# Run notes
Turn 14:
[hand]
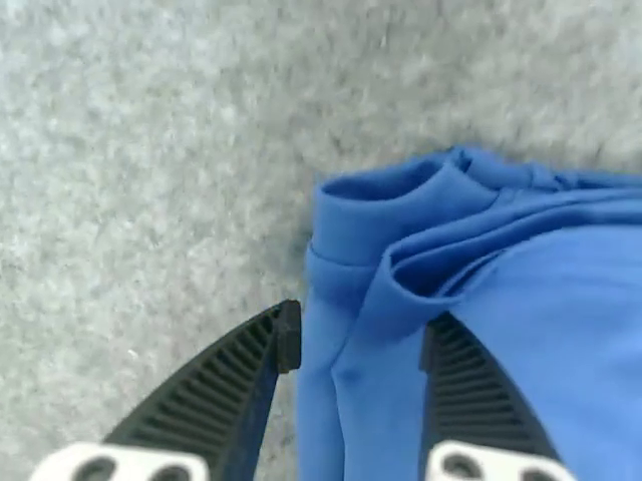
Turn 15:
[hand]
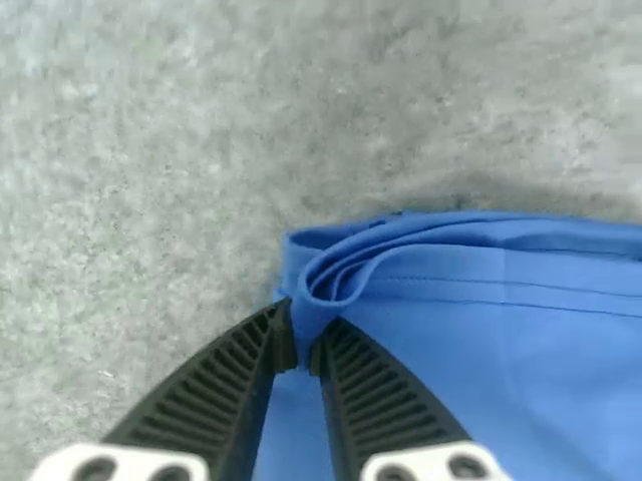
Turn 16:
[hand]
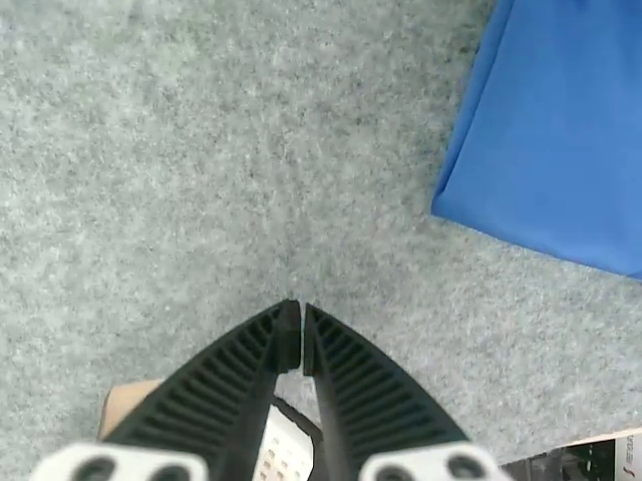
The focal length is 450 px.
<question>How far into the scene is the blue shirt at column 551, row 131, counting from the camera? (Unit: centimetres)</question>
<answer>Roughly 18.2 cm.</answer>
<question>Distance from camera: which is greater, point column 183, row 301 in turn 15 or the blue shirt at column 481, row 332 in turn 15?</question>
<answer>My answer is point column 183, row 301 in turn 15.</answer>
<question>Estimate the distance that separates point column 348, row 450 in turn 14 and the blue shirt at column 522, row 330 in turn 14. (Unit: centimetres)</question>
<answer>6.6 cm</answer>
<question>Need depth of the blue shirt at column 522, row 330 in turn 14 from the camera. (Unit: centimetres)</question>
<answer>13.7 cm, roughly.</answer>
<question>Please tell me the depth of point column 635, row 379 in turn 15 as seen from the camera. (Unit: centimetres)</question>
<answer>Maybe 14.5 cm.</answer>
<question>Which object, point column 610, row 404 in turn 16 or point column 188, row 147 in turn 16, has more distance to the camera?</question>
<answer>point column 610, row 404 in turn 16</answer>
